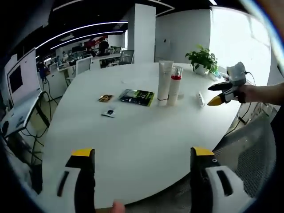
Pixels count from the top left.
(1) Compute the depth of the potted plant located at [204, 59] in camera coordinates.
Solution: 0.752 m, roughly.
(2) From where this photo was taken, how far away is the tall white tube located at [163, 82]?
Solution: That's 0.324 m.
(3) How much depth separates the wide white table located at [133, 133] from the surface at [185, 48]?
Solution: The surface at [185, 48] is farther by 1.977 m.
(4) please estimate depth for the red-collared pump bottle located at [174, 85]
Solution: Somewhere near 0.342 m.
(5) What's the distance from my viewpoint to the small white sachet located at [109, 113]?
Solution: The depth is 0.340 m.
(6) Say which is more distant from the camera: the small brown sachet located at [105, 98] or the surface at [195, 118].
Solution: The small brown sachet located at [105, 98] is farther.
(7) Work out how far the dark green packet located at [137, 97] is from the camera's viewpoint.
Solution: Its depth is about 0.438 m.
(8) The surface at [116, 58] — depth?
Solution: 2.319 m, roughly.
